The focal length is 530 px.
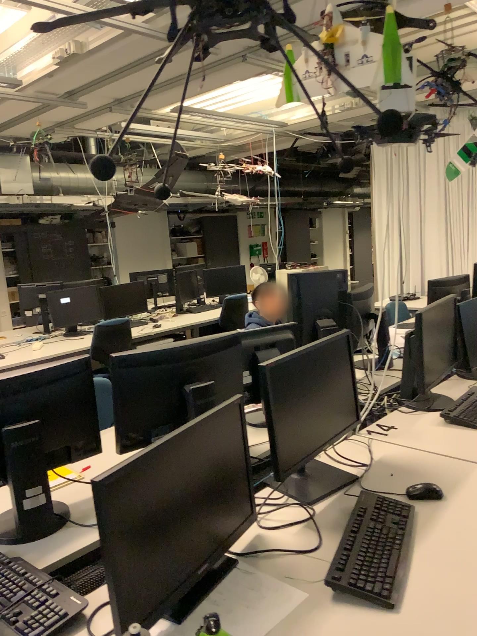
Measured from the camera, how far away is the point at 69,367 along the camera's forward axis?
174 cm

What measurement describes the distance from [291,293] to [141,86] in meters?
2.43

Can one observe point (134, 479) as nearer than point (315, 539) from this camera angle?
Yes

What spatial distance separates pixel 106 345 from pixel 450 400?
2.97 meters

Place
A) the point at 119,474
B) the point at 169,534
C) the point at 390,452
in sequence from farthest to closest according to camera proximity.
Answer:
the point at 390,452
the point at 169,534
the point at 119,474

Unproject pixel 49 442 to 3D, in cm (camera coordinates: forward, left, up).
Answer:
(170, 60, -42)

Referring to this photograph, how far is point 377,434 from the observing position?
216 centimetres

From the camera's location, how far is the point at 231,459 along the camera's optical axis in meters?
1.46

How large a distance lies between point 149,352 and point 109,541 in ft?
2.80

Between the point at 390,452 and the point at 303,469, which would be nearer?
the point at 303,469

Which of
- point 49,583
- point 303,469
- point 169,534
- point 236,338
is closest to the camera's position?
point 169,534

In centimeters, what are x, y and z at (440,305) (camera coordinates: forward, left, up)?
(257, -99, 3)

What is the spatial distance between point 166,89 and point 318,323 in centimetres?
270

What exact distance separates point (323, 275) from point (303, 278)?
136 mm

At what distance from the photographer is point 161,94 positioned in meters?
4.50

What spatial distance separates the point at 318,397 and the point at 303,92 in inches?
38.1

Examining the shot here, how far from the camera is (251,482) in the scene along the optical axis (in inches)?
61.8

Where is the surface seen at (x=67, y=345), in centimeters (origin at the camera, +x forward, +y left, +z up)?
(461, 149, -30)

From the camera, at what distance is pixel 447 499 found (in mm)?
1621

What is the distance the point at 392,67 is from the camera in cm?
143

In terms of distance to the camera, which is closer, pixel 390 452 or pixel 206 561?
pixel 206 561

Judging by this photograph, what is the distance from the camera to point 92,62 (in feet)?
12.0

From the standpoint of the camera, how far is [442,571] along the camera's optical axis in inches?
50.6
